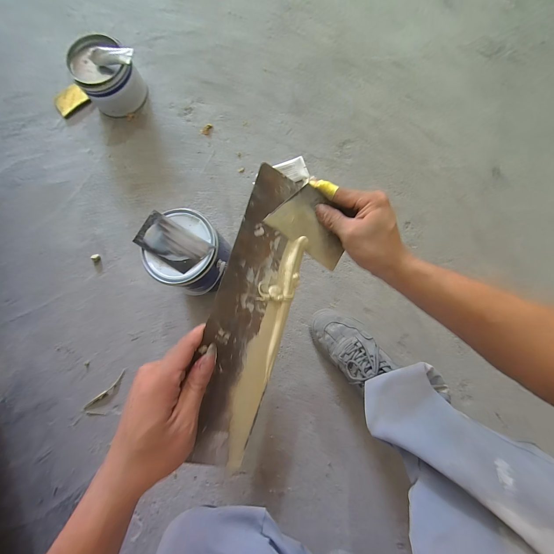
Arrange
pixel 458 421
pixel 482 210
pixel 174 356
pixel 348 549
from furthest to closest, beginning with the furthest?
1. pixel 482 210
2. pixel 348 549
3. pixel 458 421
4. pixel 174 356

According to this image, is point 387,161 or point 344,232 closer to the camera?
point 344,232

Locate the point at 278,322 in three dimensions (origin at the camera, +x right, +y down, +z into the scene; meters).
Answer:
(0.002, 0.052, 0.282)

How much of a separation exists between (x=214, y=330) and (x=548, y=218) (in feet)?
2.60

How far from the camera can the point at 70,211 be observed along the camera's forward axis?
66.8cm

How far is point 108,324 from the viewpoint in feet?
1.99

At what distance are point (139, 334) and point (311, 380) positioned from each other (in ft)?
1.39

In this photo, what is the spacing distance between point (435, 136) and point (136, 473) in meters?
0.83

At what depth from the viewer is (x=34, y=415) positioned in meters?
0.56

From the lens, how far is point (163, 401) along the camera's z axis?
0.20m

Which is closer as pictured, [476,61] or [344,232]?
[344,232]

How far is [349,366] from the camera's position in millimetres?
492

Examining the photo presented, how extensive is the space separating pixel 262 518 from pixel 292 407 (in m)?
0.22

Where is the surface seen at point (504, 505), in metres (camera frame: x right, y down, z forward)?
(0.153, 0.153, 0.166)

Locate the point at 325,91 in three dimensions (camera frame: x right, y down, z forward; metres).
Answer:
(0.128, -0.495, 0.661)

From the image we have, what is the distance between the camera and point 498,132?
602 millimetres

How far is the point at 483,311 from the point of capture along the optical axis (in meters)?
0.24

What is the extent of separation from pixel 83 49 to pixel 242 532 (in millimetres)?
1051

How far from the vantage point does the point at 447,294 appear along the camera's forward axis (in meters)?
0.26

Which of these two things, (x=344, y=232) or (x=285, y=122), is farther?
(x=285, y=122)

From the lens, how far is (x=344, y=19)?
2.297 feet

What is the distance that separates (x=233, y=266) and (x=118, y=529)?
239mm

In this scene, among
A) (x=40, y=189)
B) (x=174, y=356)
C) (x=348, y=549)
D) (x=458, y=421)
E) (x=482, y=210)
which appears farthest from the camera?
(x=40, y=189)
